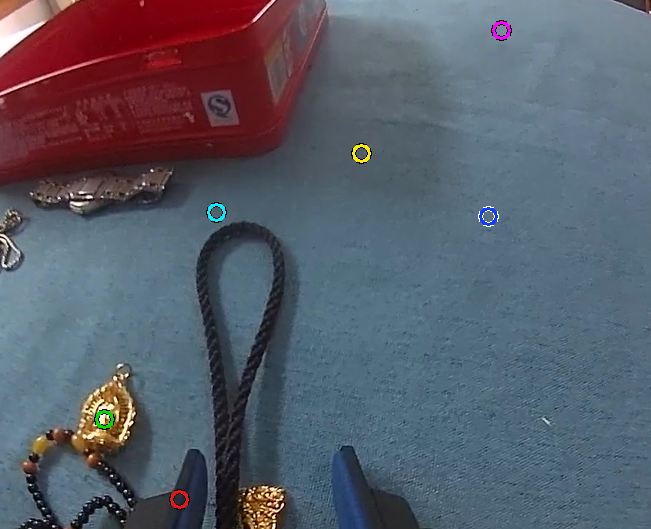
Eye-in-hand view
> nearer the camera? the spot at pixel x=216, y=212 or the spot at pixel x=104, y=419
the spot at pixel x=104, y=419
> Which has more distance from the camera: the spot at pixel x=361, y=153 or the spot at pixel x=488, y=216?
the spot at pixel x=361, y=153
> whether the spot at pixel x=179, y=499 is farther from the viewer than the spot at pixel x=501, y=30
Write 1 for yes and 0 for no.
0
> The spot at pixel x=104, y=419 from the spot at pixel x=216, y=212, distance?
0.103 metres
